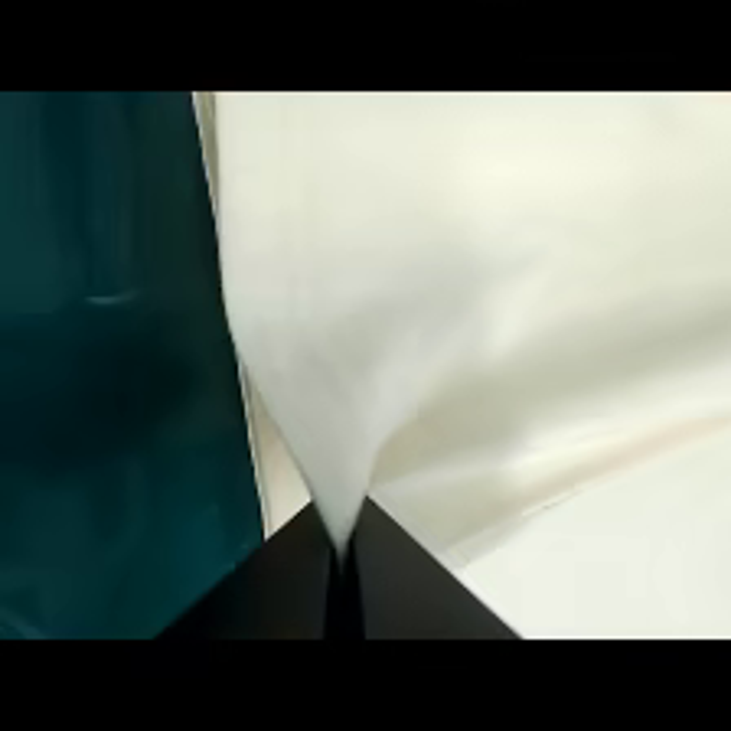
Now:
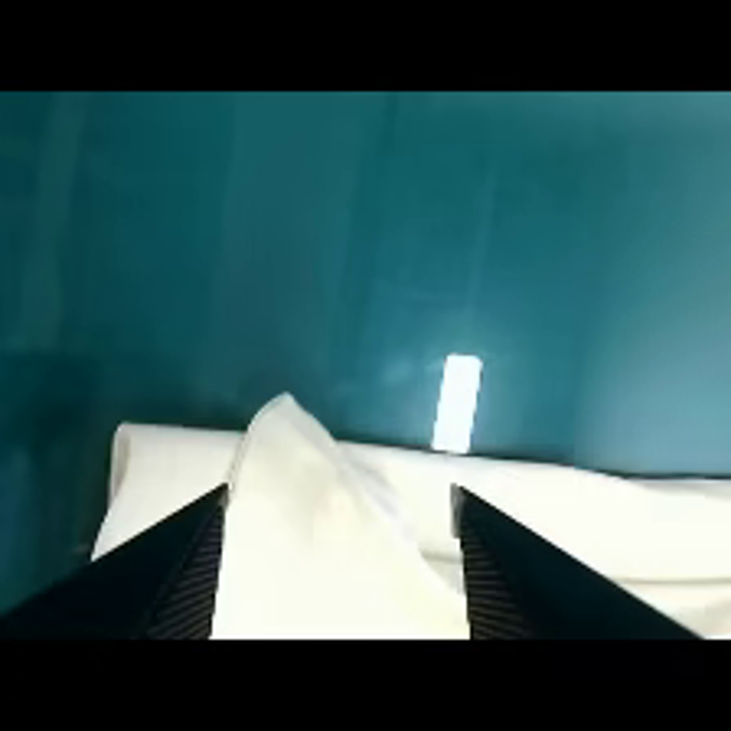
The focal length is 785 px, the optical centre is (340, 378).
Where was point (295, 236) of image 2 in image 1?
out of view
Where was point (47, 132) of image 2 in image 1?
out of view
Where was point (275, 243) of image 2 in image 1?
out of view
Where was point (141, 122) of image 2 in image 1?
out of view
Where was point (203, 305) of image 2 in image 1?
out of view
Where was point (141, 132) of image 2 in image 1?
out of view
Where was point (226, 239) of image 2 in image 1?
out of view
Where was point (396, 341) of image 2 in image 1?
out of view
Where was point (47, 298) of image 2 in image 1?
out of view
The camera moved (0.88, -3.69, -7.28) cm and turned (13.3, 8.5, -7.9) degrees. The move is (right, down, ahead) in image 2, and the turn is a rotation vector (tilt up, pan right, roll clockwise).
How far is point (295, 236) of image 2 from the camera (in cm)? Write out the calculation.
Same point in image 1: out of view, so can't triangulate
Depth ≈ 29.6 cm
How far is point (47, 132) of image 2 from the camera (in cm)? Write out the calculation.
Same point in image 1: out of view, so can't triangulate
Depth ≈ 24.6 cm
